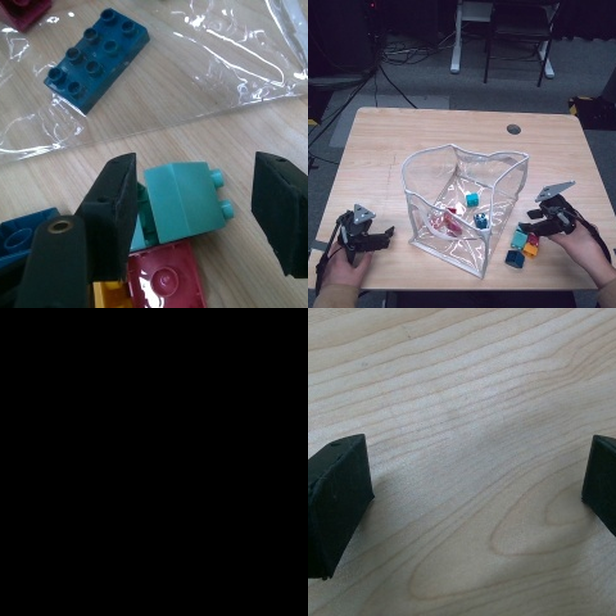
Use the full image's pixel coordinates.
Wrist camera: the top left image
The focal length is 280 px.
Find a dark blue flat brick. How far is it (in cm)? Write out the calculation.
Pixel: (97, 58)
Edge pixels: (62, 98), (129, 19)
Size in pixels = sqrt((129 - 62)^2 + (98 - 19)^2) = 104 px
Physical size: about 6.2 cm
Depth = focal length * physical size / size in pixels = 280 * 6.2 / 104 = 16.7 cm
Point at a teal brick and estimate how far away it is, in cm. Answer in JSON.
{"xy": [183, 198], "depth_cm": 11.6}
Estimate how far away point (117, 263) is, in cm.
7.2
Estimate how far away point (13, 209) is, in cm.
15.6
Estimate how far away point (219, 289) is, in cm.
13.2
